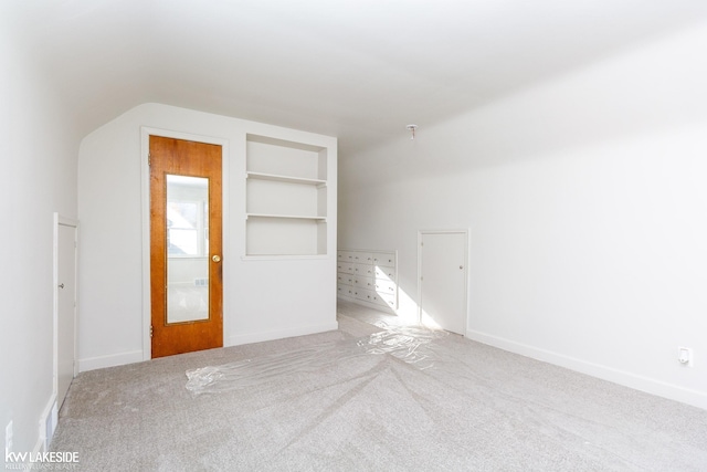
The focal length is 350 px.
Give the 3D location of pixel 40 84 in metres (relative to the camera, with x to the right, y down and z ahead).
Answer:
(-1.57, -0.76, 1.76)

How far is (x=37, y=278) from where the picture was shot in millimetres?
1810

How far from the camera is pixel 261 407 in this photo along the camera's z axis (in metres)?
2.41

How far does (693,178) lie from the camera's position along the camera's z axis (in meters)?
2.47

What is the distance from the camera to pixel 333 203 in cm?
448

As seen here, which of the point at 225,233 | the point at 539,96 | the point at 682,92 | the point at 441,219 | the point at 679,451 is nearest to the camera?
the point at 679,451

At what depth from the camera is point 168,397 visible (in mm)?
2541

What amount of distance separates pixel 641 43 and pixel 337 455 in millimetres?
3033

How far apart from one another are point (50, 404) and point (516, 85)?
3852 mm

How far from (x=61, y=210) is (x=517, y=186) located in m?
3.90

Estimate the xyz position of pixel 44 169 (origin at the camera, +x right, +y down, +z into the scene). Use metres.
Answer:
(-1.72, -0.37, 1.95)

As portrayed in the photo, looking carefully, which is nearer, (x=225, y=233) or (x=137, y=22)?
(x=137, y=22)

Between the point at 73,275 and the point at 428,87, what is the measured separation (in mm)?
3275

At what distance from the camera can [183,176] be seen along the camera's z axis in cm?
351

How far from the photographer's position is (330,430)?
6.97 ft

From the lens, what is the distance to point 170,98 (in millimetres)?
3232

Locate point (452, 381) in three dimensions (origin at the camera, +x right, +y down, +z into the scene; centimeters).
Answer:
(81, 119, 285)

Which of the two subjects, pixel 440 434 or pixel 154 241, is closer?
pixel 440 434

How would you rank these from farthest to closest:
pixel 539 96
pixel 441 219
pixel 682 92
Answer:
pixel 441 219, pixel 539 96, pixel 682 92

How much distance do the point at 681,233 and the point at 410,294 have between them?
307 centimetres

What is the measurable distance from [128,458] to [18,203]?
1388 mm

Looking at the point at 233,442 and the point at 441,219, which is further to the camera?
the point at 441,219

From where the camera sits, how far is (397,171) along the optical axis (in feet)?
16.4
